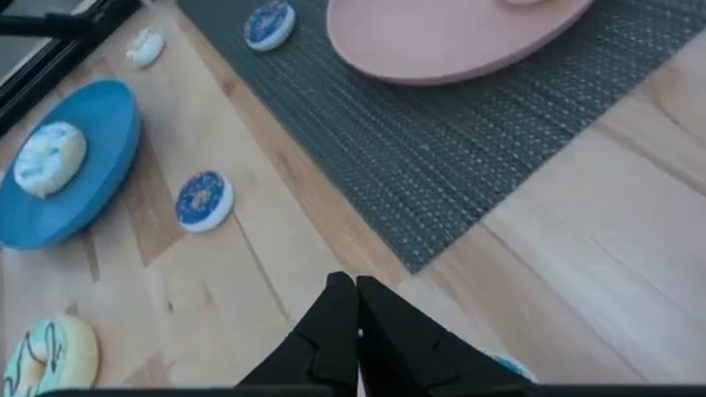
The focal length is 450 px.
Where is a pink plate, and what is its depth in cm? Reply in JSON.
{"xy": [425, 31], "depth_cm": 32.0}
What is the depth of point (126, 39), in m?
0.58
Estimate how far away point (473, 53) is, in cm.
29.0
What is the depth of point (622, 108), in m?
0.24
